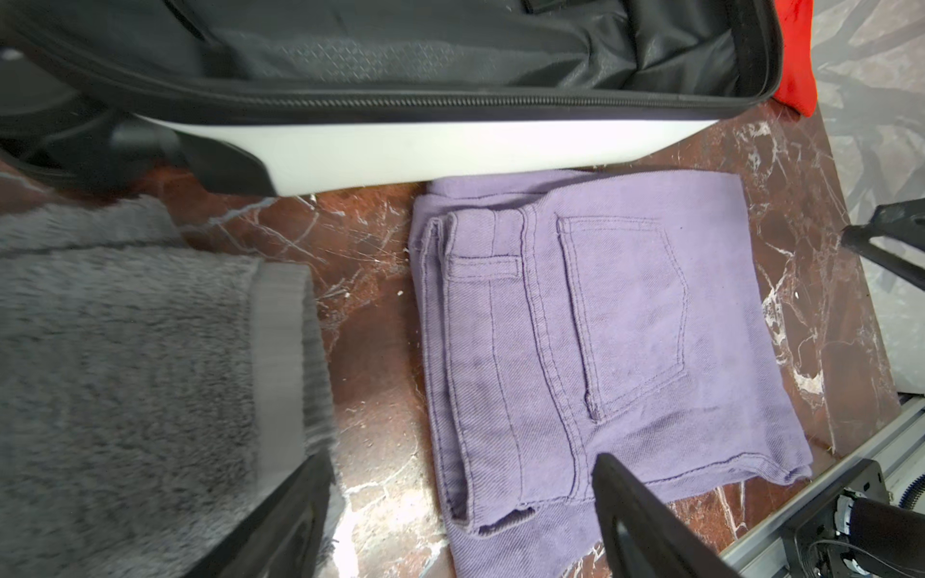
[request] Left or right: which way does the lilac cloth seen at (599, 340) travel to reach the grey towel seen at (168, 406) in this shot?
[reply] left
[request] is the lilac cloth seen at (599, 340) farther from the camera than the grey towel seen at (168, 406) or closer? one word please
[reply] farther
